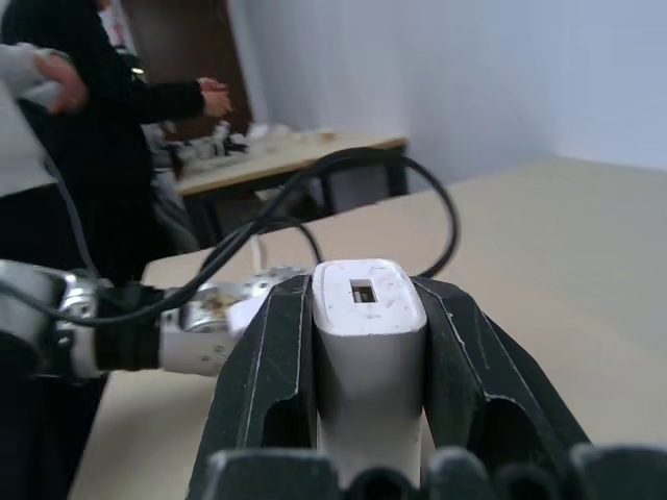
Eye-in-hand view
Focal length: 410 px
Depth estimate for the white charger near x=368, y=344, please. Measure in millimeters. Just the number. 74
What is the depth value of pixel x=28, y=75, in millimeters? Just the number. 837
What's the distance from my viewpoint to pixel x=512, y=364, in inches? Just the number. 2.5
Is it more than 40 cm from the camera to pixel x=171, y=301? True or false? False.
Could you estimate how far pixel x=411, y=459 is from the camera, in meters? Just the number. 0.088
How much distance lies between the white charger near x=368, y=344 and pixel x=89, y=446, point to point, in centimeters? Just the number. 34.7
